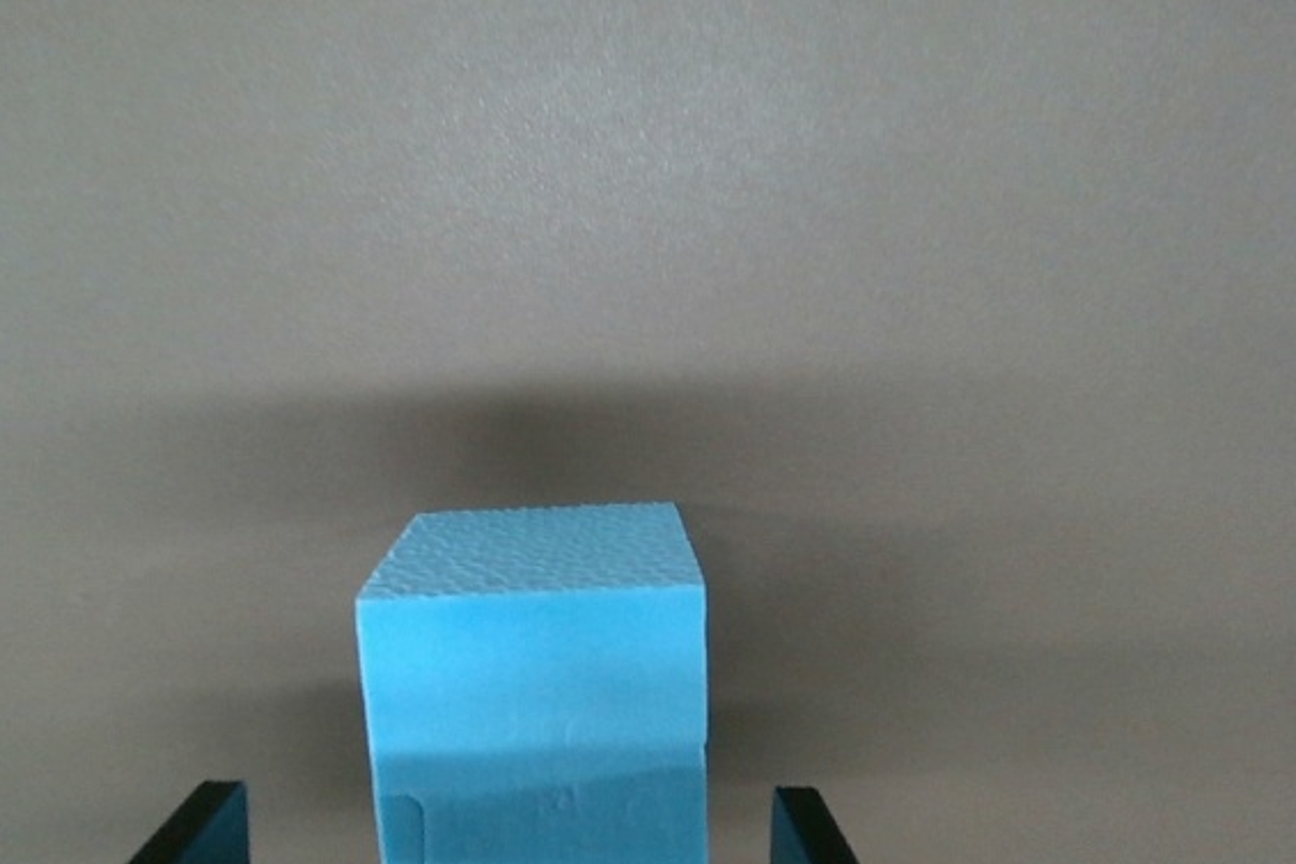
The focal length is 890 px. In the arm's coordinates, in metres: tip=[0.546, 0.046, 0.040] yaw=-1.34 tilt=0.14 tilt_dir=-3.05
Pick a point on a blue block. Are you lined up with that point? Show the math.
Blue block: at (535, 711)
Spot straight below the gripper: (513, 804)
Gap right in the picture: about 0.005 m
Gap up in the picture: about 0.026 m
Picture right, in the arm's axes = (cos(yaw), sin(yaw)) = (cos(-1.34), sin(-1.34)) = (0.229, -0.973)
Picture up, in the arm's axes = (-sin(yaw), cos(yaw)) = (0.973, 0.229)
Move = gap right * picture right + gap up * picture up = 0.005 * (0.229, -0.973) + 0.026 * (0.973, 0.229) = (0.026, 0.001) m
Goal = tip + move = (0.546, 0.046) + (0.026, 0.001) = (0.572, 0.047) m
Length of the move = sqrt(0.026^2 + 0.001^2) = 0.026 m
Lined up (within 0.02 m)? 0.026 >= 0.02, so no
